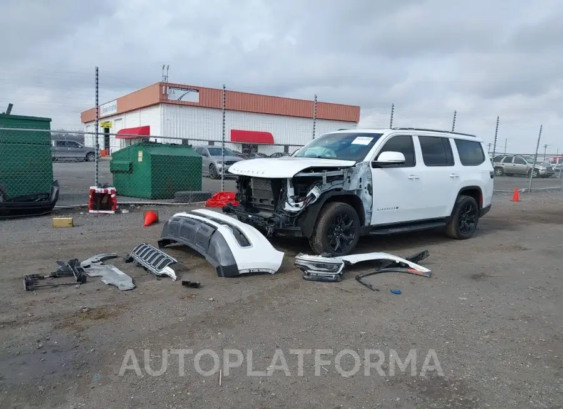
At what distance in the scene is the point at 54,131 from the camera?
9.03 meters

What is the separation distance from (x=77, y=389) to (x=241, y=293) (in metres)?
2.07

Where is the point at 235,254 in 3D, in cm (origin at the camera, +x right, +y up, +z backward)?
(-54, -58, -525)

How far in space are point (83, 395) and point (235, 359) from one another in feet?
3.47

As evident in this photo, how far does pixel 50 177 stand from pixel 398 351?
9.07m

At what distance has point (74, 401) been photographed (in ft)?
9.26

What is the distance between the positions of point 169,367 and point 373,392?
4.77 feet

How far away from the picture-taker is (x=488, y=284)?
5.51 metres

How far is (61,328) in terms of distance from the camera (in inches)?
151

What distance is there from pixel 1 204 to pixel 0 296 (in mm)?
4350

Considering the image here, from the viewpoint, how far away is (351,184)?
20.5ft

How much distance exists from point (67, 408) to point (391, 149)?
215 inches

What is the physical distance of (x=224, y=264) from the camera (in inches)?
206

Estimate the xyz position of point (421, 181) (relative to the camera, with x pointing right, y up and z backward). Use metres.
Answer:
(2.22, 0.36, -7.14)

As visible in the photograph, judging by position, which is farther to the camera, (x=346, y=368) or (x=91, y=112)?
(x=91, y=112)

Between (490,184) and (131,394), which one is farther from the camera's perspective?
(490,184)

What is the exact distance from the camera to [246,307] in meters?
4.43

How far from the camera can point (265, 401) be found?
291cm

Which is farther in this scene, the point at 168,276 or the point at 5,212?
the point at 5,212

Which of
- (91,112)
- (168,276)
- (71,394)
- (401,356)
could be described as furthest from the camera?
(91,112)

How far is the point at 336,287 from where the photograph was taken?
5.14m

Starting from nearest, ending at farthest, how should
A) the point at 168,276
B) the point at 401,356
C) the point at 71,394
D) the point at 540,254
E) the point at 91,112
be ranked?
the point at 71,394 → the point at 401,356 → the point at 168,276 → the point at 540,254 → the point at 91,112

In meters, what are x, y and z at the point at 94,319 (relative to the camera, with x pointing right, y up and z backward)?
(-1.68, -1.03, -4.03)
